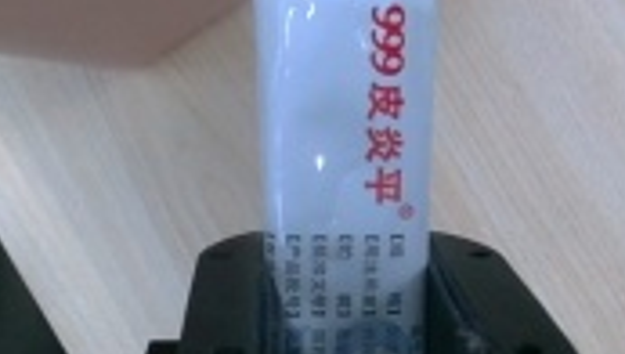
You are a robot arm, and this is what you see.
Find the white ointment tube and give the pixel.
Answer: (330, 160)
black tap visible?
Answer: No
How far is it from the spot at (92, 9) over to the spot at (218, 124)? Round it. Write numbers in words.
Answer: Seven centimetres
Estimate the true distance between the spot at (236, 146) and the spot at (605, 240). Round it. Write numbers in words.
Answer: Eleven centimetres
